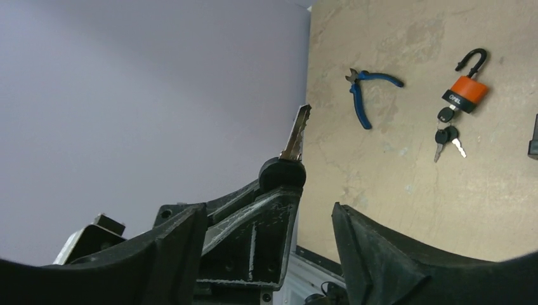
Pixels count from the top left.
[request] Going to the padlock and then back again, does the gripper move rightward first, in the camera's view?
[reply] yes
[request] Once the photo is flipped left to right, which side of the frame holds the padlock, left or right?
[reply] left
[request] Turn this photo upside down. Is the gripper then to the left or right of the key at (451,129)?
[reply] right
